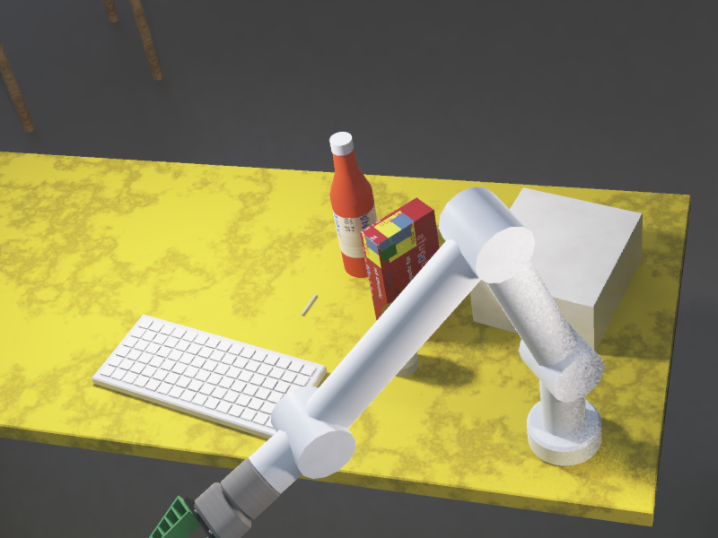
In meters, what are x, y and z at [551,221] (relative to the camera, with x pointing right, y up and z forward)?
(0.262, 0.064, 1.696)

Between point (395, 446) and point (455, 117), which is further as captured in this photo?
point (455, 117)

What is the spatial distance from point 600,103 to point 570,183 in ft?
1.03

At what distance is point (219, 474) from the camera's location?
2417 mm

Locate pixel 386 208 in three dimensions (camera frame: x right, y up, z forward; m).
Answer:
(0.042, 0.093, 1.903)

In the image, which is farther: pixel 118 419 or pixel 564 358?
pixel 118 419

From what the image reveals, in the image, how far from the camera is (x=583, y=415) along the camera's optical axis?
1488mm

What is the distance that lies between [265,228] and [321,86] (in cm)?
147.9

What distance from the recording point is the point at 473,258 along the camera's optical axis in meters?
1.22

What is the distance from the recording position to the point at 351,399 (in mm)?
1308

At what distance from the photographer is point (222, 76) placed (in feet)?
11.24

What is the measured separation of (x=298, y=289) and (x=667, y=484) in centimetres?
87.0

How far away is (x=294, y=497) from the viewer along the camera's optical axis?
2353mm

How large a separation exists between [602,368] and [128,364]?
66.4 centimetres

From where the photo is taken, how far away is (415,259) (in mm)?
1645

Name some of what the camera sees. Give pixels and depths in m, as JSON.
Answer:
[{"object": "keyboard", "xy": [205, 374], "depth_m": 1.680}, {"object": "bottle", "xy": [350, 203], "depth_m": 1.703}]

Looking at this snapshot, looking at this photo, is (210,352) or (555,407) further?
(210,352)

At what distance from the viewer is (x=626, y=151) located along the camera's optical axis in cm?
295.0
